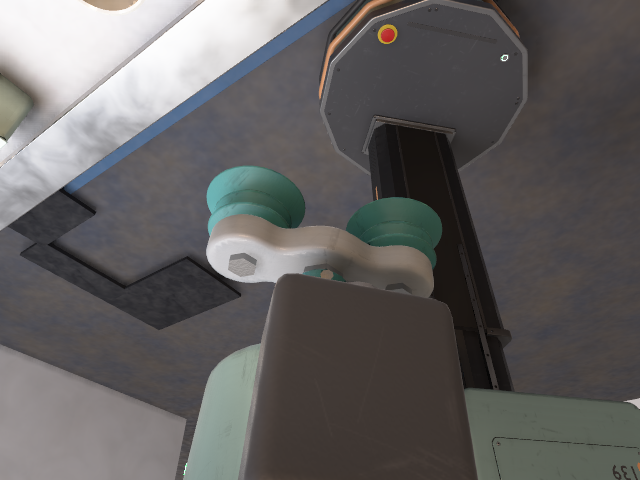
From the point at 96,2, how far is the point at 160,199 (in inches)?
61.75

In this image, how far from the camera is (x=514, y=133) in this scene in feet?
5.316

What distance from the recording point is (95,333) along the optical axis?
273.9 centimetres

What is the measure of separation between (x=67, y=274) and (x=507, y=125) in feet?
6.743

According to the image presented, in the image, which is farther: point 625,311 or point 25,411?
point 25,411

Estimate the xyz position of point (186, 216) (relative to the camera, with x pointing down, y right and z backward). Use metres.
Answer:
(-0.101, -0.576, -1.959)

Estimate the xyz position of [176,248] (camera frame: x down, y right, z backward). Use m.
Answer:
(0.040, -0.671, -2.123)

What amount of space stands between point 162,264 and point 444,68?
5.294 feet

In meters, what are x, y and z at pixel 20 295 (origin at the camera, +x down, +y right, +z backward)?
(0.297, -1.605, -2.433)

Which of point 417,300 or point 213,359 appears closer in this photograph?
point 417,300

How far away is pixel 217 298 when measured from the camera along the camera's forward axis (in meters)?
2.368

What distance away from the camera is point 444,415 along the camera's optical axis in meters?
0.065

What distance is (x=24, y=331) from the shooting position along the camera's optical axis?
107.37 inches

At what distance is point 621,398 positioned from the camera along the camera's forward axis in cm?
342.7

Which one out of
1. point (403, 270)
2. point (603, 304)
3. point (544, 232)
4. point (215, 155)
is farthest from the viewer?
point (603, 304)

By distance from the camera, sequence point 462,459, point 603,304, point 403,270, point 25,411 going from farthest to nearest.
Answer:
1. point 25,411
2. point 603,304
3. point 403,270
4. point 462,459

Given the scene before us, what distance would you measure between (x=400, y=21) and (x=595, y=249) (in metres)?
1.597

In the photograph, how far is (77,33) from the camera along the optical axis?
0.495 meters

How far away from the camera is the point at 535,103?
60.16 inches

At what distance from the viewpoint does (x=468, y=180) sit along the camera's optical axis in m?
1.790

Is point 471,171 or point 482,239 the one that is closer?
point 471,171

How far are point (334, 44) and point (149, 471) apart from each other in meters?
3.385

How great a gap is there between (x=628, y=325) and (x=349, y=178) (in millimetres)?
1999
